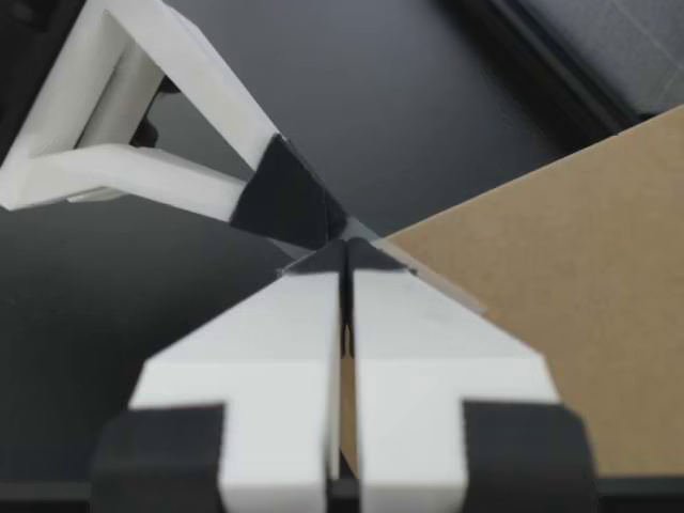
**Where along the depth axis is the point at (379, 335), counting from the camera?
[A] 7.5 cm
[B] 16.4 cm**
[A] 7.5 cm

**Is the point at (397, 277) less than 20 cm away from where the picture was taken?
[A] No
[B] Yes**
[B] Yes

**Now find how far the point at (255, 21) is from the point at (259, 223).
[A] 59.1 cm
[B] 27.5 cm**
[B] 27.5 cm

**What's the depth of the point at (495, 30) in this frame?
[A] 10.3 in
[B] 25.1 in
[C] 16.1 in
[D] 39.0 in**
[C] 16.1 in

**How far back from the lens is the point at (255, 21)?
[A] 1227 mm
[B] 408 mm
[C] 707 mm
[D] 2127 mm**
[B] 408 mm

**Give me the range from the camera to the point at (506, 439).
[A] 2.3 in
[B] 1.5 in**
[A] 2.3 in

